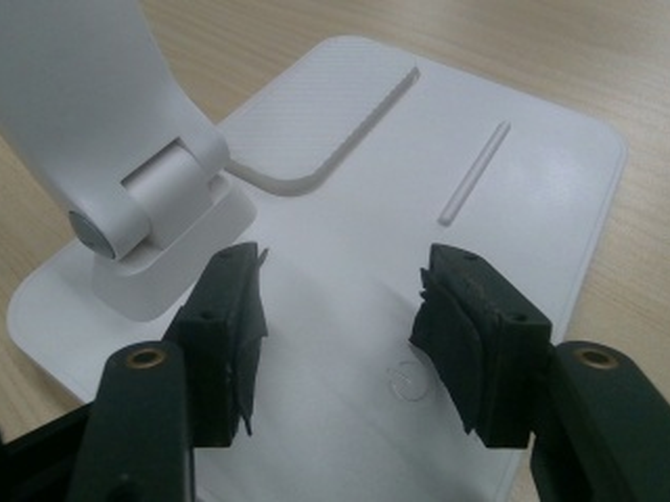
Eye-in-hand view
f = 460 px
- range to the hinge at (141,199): 0.096 metres
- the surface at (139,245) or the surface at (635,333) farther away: the surface at (635,333)
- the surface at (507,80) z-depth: 0.208 metres
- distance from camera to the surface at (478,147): 0.154 metres
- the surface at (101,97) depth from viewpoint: 0.089 metres
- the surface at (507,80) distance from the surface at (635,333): 0.126 metres
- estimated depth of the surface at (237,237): 0.126 metres
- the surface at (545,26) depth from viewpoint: 0.241 metres
